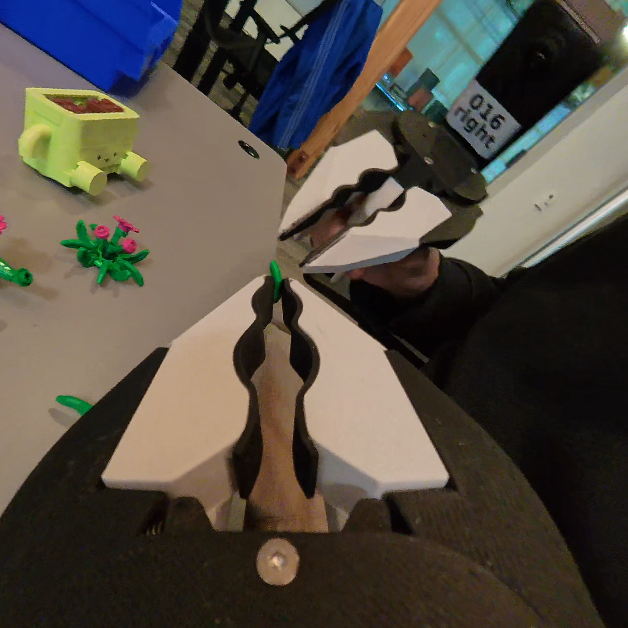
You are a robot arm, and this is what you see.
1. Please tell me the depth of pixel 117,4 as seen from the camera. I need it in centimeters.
27.4 cm
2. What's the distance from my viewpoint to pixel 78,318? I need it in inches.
6.5 in
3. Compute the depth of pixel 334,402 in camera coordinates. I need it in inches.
3.2 in
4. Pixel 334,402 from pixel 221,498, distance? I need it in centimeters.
3.0 cm
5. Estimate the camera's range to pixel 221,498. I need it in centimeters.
6.9 cm
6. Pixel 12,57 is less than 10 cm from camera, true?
no
